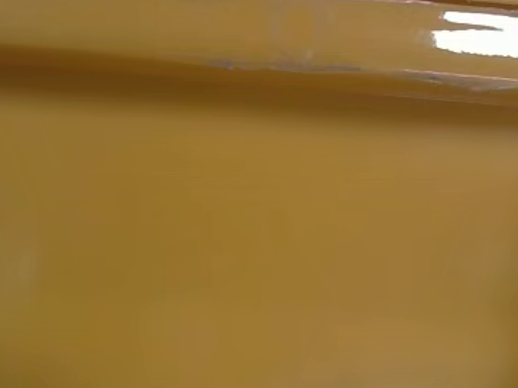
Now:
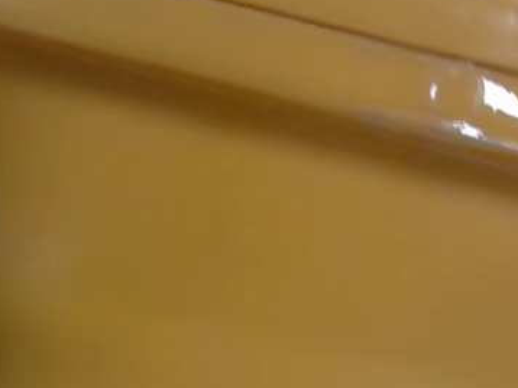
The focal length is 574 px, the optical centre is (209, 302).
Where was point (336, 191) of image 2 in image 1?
[227, 147]
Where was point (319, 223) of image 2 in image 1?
[217, 182]
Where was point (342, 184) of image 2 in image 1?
[231, 138]
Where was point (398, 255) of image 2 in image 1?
[303, 199]
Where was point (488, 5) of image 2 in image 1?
out of view
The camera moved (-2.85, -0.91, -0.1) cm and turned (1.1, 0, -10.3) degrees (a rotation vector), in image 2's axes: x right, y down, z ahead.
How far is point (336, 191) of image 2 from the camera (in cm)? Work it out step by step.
Match in image 1: (227, 147)
Lens distortion: small
Corrected for the turn = (227, 147) rotated by (-1.1, 0, 10.3) degrees = (253, 164)
Disparity in x = 253 − 336 = -83 px
Pixels from centre = 253 − 209 = 44 px
Depth = (focal length × move right − pixels from centre × move ahead) ÷ disparity = (574 × (-2.85) − 44 × (-0.1)) ÷ (-83) = (-1635.9 − (-4.4)) ÷ (-83) = -1631.5 ÷ (-83) = 19.7 cm
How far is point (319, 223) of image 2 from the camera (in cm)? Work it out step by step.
Match in image 1: (217, 182)
Lens distortion: small
Corrected for the turn = (217, 182) rotated by (-1.1, 0, 10.3) degrees = (237, 197)
Disparity in x = 237 − 319 = -82 px
Pixels from centre = 237 − 209 = 28 px
Depth = (focal length × move right − pixels from centre × move ahead) ÷ disparity = (574 × (-2.85) − 28 × (-0.1)) ÷ (-82) = (-1635.9 − (-2.8)) ÷ (-82) = -1633.1 ÷ (-82) = 19.9 cm
